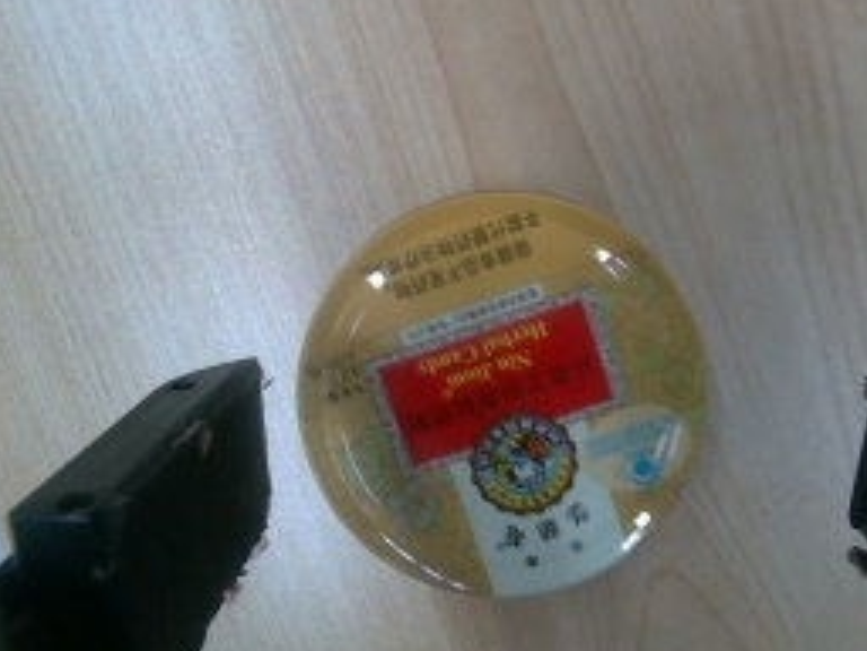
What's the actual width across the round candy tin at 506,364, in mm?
That'd be about 69 millimetres.

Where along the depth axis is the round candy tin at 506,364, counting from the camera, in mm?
About 126 millimetres.

